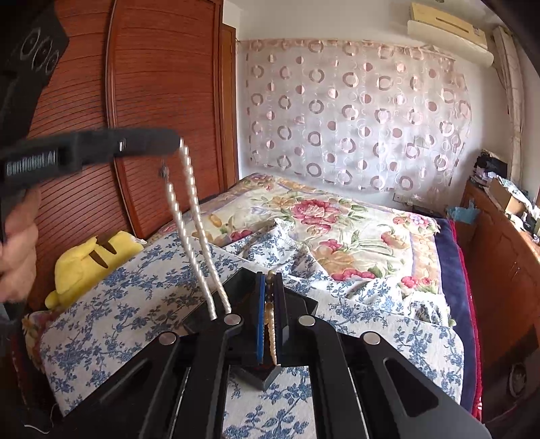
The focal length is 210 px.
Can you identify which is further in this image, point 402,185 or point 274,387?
point 402,185

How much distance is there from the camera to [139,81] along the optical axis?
621 mm

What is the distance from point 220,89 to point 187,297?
4.133 feet

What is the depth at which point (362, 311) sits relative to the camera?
29.3 cm

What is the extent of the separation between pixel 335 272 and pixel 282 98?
70.41 inches

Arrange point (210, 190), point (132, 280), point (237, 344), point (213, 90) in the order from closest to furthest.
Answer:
1. point (237, 344)
2. point (132, 280)
3. point (213, 90)
4. point (210, 190)

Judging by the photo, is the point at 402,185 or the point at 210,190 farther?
the point at 402,185

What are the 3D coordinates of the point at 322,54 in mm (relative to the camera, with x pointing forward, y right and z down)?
(1374, 496, -1604)

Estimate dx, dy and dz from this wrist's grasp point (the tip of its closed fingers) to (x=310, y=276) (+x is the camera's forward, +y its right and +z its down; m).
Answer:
(0.560, 0.141, 0.130)

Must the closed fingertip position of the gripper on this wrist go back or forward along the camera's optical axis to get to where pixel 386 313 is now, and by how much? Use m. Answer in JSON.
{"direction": "forward", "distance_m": 0.152}

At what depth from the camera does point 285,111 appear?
1.84 m

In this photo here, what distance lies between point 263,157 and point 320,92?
0.95m

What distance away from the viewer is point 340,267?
763mm

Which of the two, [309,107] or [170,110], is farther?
[309,107]

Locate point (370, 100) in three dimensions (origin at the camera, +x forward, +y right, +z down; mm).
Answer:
(1427, 899, -1127)

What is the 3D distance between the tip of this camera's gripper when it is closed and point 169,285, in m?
0.29

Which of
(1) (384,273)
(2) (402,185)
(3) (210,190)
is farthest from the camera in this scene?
(2) (402,185)

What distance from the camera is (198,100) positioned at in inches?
38.84

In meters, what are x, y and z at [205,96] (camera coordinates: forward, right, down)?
(1.016, -0.376, -0.780)

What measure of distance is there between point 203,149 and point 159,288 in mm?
1028

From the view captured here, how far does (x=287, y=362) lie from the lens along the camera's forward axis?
0.07 meters

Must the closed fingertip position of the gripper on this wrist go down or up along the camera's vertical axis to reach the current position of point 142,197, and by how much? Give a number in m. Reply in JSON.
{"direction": "up", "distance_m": 0.185}

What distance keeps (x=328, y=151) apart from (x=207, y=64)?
1359 mm

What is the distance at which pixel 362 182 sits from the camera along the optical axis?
1851 mm

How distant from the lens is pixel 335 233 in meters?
0.98

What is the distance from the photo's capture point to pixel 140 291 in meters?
0.33

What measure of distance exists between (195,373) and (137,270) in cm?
41.8
